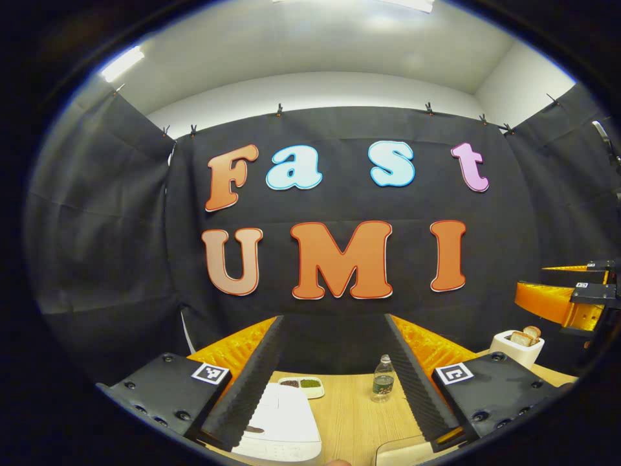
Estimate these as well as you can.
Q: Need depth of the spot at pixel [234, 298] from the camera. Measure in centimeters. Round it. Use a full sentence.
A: The spot at pixel [234, 298] lies at roughly 82 centimeters from the camera.
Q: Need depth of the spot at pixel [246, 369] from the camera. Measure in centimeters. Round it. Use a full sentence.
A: The spot at pixel [246, 369] lies at roughly 7 centimeters from the camera.
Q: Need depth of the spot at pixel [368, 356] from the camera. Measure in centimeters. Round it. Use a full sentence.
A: The spot at pixel [368, 356] lies at roughly 63 centimeters from the camera.
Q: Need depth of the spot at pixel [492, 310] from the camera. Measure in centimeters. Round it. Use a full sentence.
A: The spot at pixel [492, 310] lies at roughly 46 centimeters from the camera.
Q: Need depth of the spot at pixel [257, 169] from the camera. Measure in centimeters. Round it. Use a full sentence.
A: The spot at pixel [257, 169] lies at roughly 87 centimeters from the camera.
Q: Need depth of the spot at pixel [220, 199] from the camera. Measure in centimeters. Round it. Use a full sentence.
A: The spot at pixel [220, 199] lies at roughly 89 centimeters from the camera.
